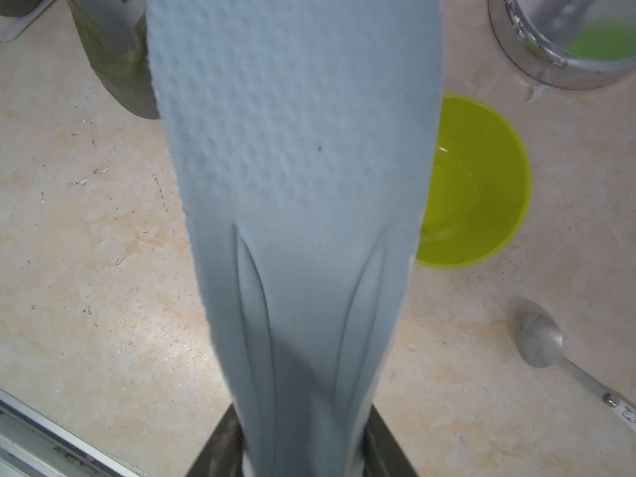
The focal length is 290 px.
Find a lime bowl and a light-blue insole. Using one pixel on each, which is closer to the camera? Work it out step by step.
Lime bowl: at (475, 182), depth ≈ 23.0 cm
Light-blue insole: at (296, 146), depth ≈ 5.6 cm
Depths: 5.6 < 23.0
Closer to the camera: light-blue insole
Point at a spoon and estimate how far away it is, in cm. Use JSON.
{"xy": [537, 339], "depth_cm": 22.3}
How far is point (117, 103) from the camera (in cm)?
26.7
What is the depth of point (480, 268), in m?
0.243
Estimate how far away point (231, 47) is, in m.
0.053
